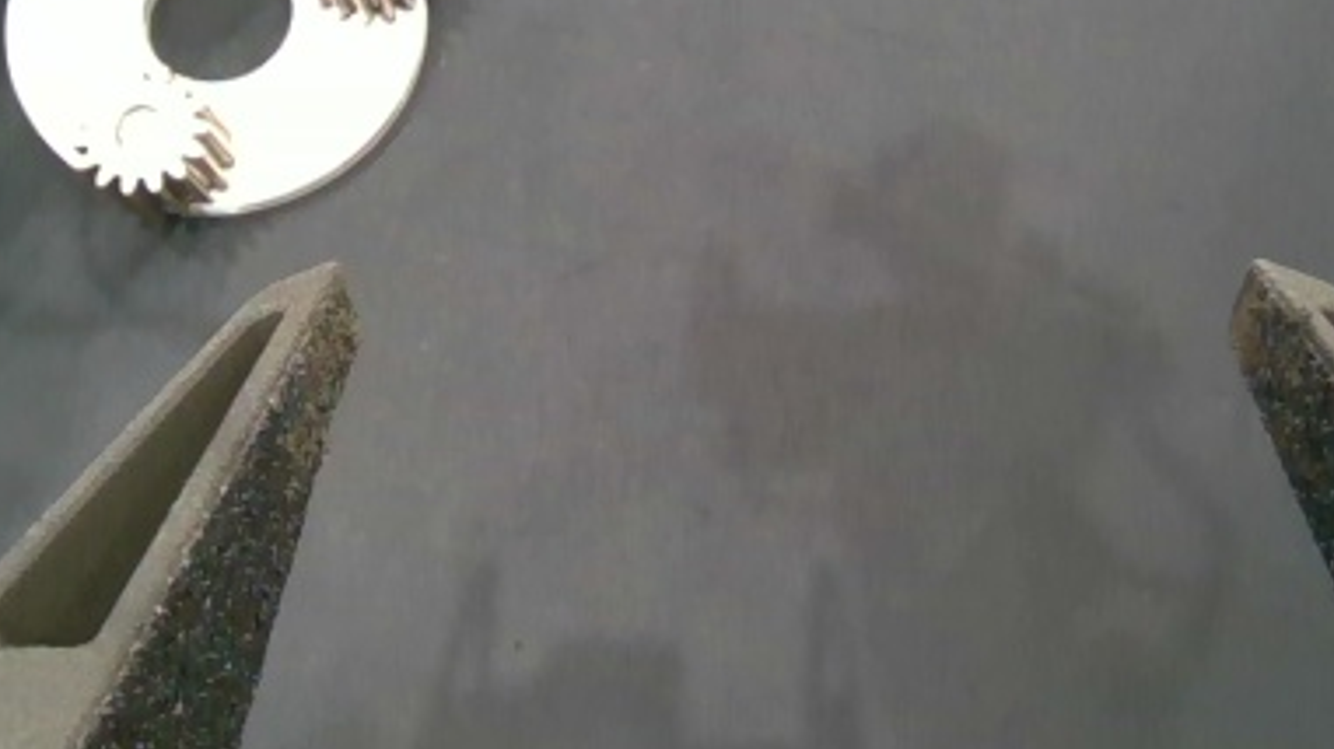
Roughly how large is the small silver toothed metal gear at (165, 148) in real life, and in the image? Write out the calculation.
Actual size ≈ 3.8 cm
Opposite edges: (121, 193), (205, 109)
Apparent size = √((205 - 121)² + (193 - 109)²) = 119 px
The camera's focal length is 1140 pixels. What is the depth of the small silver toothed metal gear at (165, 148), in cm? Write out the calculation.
Depth = focal length · actual size / apparent size = 1140 · 3.8 / 119 = 36.4 cm
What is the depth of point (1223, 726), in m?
0.35
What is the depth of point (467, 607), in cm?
35.0
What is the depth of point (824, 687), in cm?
35.0
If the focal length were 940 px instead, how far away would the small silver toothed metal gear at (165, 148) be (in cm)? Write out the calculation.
Depth = focal length · actual size / apparent size = 940 · 3.8 / 119 = 30.0 cm
